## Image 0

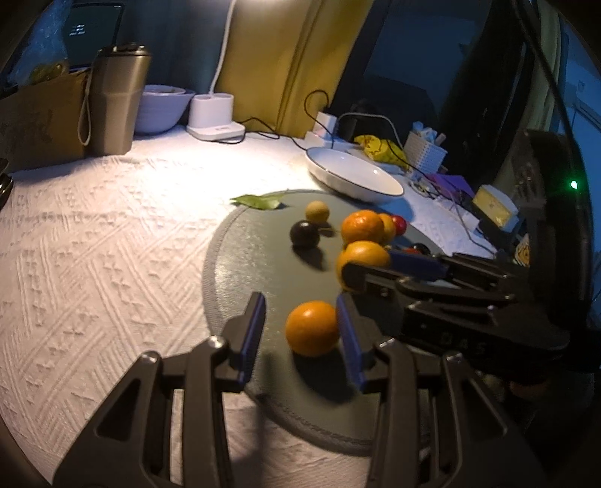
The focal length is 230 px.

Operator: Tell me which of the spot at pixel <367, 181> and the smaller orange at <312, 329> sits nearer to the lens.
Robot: The smaller orange at <312, 329> is closest.
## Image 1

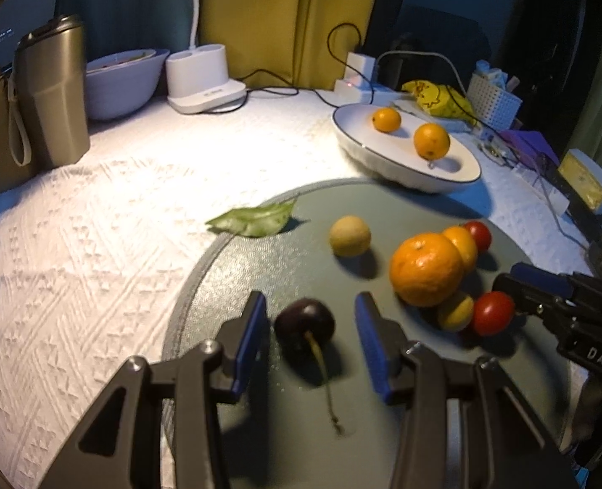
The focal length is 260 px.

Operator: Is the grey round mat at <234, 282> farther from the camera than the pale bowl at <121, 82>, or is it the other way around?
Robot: The pale bowl lies farther out.
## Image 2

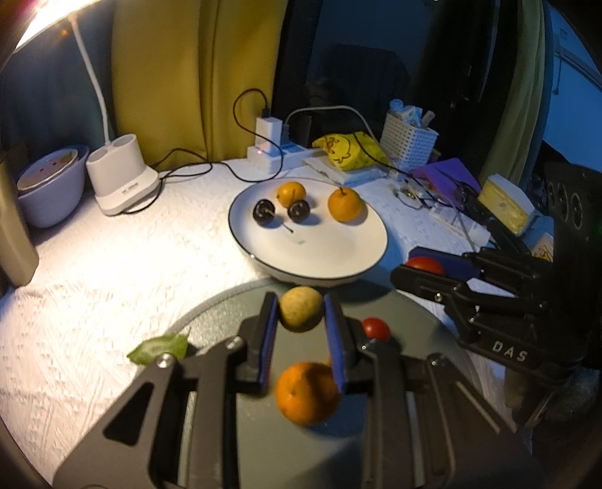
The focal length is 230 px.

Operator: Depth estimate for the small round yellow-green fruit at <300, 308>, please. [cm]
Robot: Around 11.0 cm.
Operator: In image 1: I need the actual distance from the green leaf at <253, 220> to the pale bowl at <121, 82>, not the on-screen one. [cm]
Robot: Looks like 25.3 cm.
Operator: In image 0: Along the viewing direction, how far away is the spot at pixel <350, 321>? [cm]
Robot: About 9.0 cm.
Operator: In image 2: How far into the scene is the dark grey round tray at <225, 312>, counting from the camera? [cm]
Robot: About 18.1 cm.
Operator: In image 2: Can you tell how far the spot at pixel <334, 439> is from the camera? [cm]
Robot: It's 11.7 cm away.
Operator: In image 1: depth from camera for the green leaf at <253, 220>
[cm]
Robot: Depth: 16.9 cm.
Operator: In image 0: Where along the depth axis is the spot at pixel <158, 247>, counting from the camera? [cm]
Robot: The spot at pixel <158, 247> sits about 15.9 cm away.
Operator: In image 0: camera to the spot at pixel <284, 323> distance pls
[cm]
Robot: The spot at pixel <284, 323> sits about 14.7 cm away.
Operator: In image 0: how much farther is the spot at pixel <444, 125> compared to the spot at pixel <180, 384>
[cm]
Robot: Around 74.9 cm, I think.
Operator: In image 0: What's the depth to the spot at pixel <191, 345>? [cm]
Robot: It's about 11.5 cm away.
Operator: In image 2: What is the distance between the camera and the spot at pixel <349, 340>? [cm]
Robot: Roughly 8.2 cm from the viewpoint.
